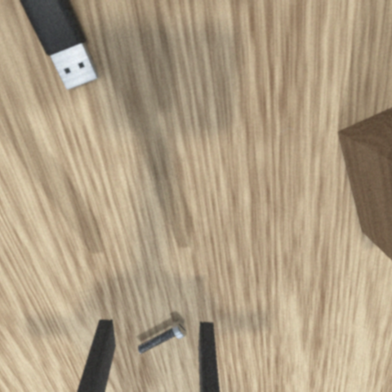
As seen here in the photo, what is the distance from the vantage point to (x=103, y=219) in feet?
0.47

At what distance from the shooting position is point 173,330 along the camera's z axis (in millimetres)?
168

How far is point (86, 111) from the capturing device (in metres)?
0.12

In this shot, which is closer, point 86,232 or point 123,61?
point 123,61

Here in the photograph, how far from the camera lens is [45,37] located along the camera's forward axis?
0.10 meters

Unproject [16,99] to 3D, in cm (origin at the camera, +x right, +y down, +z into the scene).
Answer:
(-6.8, -3.7, 11.5)

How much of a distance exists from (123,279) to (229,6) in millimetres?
129

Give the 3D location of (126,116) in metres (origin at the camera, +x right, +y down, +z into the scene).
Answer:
(-0.027, -0.031, 0.122)

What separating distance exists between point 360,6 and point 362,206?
80 millimetres

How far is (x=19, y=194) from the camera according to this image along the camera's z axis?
132mm

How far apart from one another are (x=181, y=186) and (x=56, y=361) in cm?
13.5

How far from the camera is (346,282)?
0.17 m

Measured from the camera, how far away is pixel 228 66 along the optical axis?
0.386ft

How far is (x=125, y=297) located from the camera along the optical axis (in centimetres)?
16.4

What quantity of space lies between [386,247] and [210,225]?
76 mm
